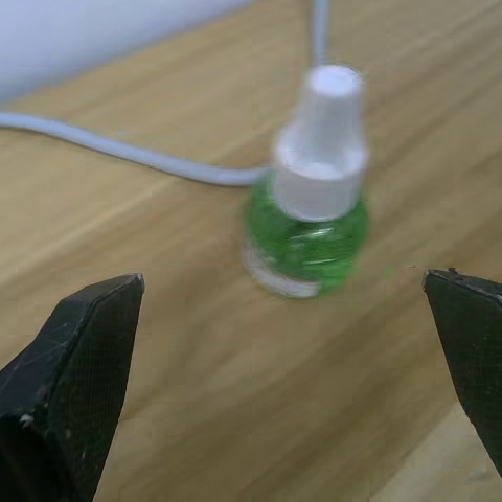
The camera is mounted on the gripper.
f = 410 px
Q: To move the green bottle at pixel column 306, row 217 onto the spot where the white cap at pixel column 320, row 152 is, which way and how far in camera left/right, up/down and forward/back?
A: right 0.1 cm, then up 1.6 cm, then back 1.6 cm
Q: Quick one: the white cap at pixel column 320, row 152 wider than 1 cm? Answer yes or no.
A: yes
